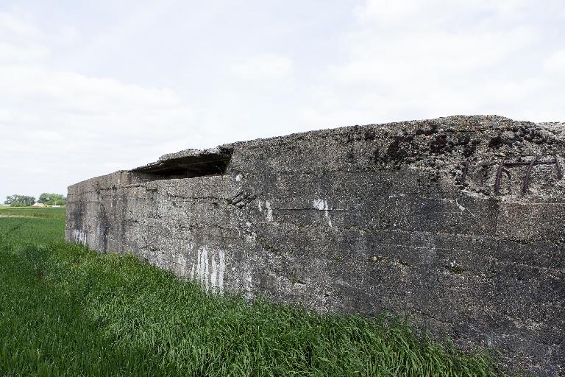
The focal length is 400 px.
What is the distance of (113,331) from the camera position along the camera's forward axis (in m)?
3.46

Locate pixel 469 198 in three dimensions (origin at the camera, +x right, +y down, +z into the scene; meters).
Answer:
(1.25, 0.07, 2.67)

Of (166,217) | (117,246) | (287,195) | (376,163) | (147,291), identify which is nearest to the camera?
(376,163)

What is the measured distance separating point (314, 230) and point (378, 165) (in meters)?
0.79

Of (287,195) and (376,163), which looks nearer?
(376,163)

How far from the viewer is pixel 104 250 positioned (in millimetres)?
7594

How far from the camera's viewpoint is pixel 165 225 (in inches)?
212

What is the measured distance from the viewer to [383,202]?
3018 mm

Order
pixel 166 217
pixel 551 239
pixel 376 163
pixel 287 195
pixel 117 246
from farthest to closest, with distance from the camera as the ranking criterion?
pixel 117 246, pixel 166 217, pixel 287 195, pixel 376 163, pixel 551 239

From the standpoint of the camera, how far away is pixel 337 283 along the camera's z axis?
324 cm

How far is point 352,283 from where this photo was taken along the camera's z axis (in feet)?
10.3

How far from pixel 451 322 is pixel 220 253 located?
2429 mm

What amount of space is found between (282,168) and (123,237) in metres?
4.18

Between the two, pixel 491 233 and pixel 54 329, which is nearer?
pixel 491 233

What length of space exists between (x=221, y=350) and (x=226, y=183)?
5.97ft

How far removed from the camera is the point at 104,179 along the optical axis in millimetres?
7680

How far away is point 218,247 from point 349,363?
2.15 meters

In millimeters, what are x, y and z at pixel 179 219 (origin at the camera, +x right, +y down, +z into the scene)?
(-1315, 398, 5078)

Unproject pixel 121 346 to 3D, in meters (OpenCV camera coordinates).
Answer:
(-1.27, 1.24, 3.14)

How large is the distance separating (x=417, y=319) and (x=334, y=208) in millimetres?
1039

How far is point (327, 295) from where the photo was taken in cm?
330

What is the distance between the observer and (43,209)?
50.8m
